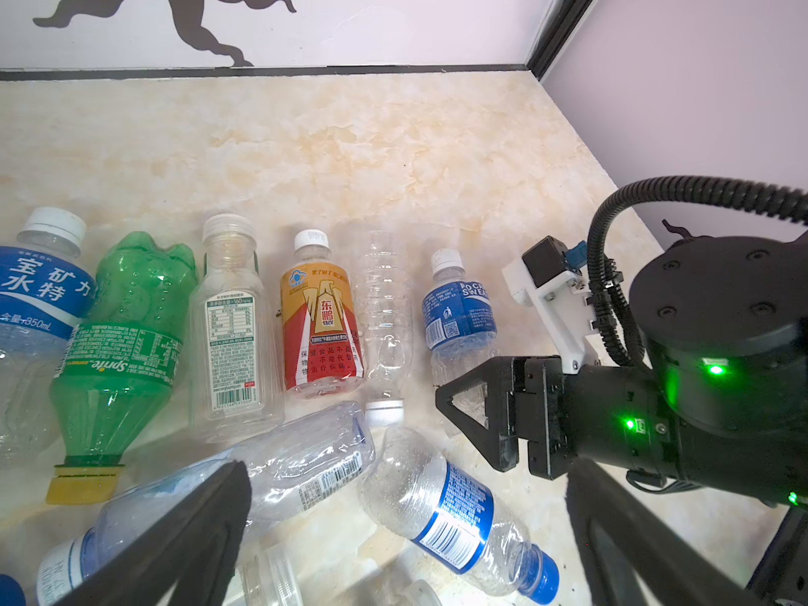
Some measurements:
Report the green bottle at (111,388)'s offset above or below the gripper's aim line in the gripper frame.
down by 2.1 in

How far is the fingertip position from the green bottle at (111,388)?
approx. 8.1 in

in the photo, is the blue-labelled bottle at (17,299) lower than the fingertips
no

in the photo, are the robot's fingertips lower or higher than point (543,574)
higher

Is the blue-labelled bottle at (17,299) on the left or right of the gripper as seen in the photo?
left

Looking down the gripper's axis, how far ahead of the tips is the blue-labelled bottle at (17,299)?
approx. 4.6 in

